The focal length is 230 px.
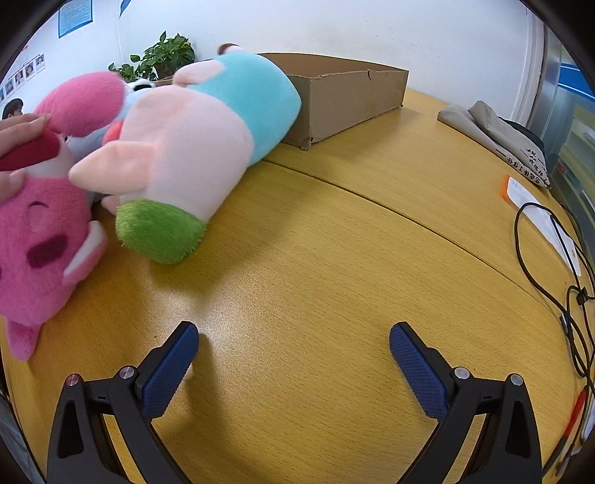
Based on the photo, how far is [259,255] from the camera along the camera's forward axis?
14.6cm

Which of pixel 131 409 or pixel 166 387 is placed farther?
pixel 166 387

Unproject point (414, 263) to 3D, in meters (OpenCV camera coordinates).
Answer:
(0.082, 0.005, 0.143)

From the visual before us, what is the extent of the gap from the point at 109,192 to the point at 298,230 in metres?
0.129

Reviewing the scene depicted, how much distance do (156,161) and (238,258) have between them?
0.080 meters

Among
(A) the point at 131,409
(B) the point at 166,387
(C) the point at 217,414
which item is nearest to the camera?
(A) the point at 131,409

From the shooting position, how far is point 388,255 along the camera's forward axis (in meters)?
0.147

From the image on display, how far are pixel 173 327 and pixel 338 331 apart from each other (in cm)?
9.5

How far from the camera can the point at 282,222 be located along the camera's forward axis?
16.4 centimetres

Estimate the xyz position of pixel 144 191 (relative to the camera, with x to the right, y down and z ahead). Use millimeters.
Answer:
(-87, -38, 107)

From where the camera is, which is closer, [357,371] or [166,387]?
[166,387]

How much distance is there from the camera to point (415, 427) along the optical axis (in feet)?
0.269

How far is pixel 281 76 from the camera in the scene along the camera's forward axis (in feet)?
0.472

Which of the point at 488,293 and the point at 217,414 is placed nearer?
the point at 217,414

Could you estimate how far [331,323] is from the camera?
0.120 metres

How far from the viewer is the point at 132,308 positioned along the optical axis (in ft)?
0.396

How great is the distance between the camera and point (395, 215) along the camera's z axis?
0.559ft

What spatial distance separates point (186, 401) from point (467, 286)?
0.634 feet

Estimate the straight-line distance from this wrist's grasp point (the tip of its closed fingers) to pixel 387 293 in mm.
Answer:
57

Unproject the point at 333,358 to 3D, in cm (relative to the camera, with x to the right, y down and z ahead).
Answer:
(1.9, 5.2, 10.8)

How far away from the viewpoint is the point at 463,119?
0.328 meters

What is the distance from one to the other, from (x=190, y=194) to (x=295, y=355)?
107 mm

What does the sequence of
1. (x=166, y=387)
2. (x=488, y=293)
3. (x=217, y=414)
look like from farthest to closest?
(x=488, y=293)
(x=217, y=414)
(x=166, y=387)

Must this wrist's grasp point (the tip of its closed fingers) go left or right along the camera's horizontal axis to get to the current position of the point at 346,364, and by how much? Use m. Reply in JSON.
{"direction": "right", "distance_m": 0.025}

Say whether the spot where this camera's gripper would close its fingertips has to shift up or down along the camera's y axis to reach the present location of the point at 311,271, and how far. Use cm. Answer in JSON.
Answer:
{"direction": "up", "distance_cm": 2.7}

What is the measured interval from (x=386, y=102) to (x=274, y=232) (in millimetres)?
344

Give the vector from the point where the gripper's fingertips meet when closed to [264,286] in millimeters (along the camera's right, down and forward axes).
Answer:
(-19, -19, 4)
